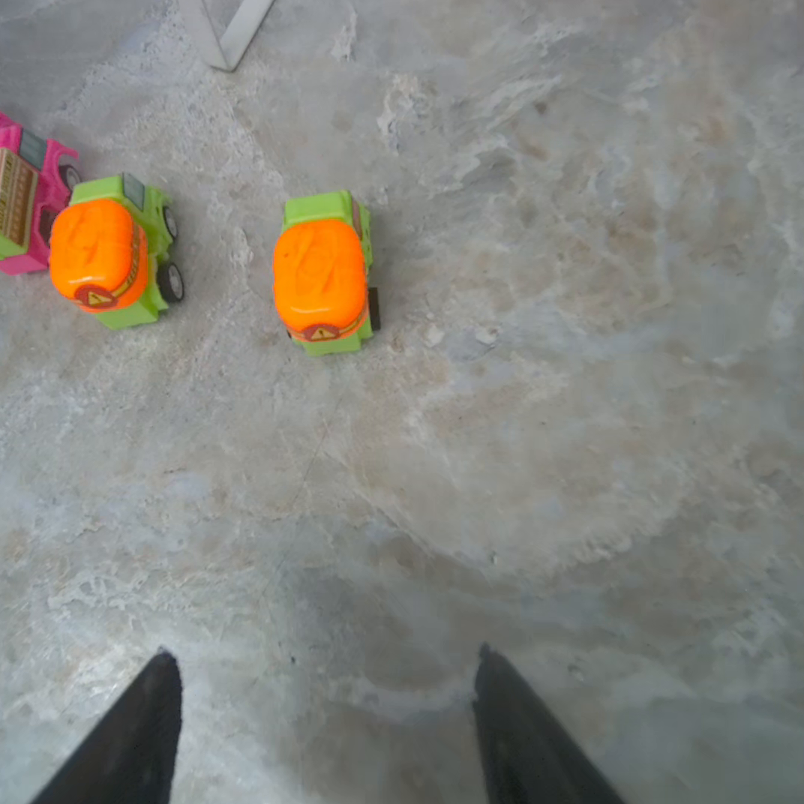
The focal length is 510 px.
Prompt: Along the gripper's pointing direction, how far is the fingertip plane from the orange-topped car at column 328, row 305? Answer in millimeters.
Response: 67

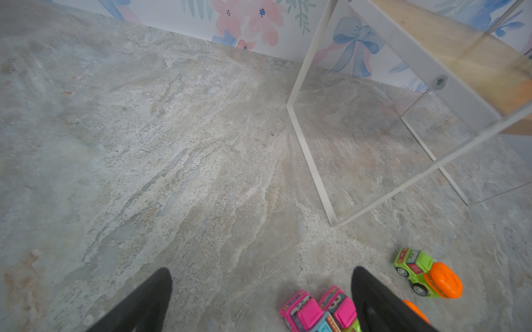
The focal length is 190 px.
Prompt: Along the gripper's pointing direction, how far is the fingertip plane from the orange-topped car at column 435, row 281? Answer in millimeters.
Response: 60

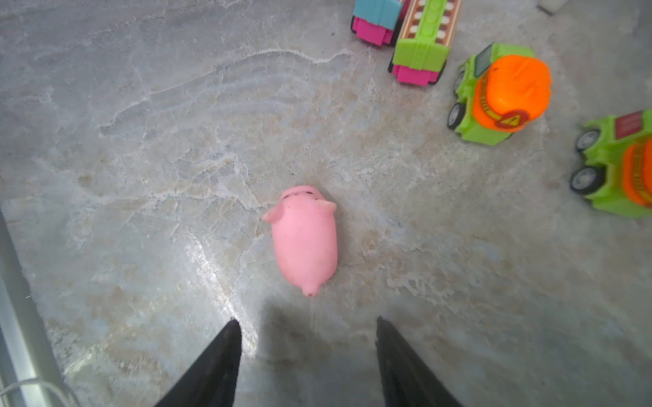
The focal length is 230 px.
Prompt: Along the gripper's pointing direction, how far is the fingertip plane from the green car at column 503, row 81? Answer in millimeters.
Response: 49

